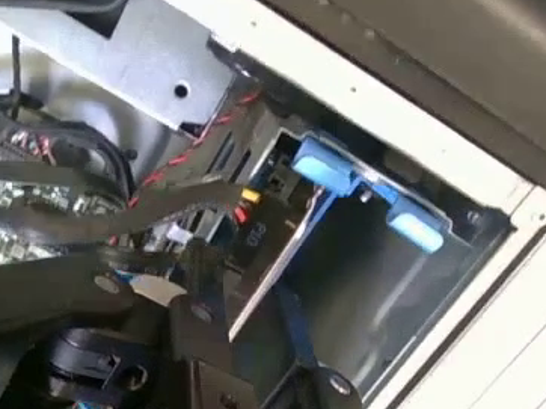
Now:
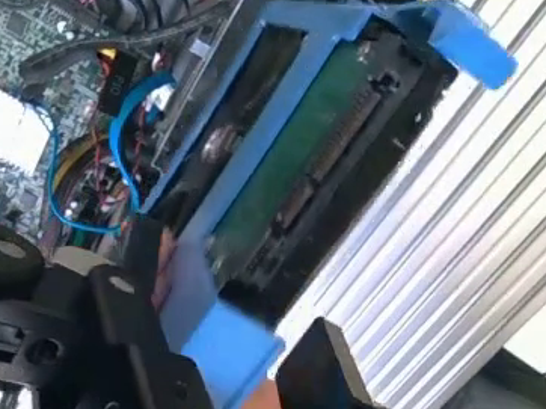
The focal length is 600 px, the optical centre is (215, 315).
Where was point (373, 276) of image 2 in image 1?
out of view
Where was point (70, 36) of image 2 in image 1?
[19, 196]
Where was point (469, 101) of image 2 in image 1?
[529, 252]
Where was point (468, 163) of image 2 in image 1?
[527, 323]
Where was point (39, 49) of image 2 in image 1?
out of view
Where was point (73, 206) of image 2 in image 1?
hidden
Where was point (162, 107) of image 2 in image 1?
hidden
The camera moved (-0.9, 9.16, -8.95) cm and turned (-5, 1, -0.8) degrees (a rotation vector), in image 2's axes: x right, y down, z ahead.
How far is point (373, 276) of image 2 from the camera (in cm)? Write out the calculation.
In image 1: out of view, so can't triangulate
Estimated depth ~ 50.4 cm
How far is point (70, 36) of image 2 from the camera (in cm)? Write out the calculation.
In image 1: (19, 196)
Lens distortion: small
Corrected for the turn = (19, 196) rotated by (5, -1, 0.8) degrees = (5, 137)
Parallax in y = 137 - 36 = 101 px
Pixels from centre = 137 - 315 = -178 px
Depth = (focal length * move down - pixels from centre * move ahead) / parallax = (600 * 9.16 - (-178) * (-8.95)) / 101 = (5496 - 1593.1) / 101 = 3902.9 / 101 = 38.6 cm
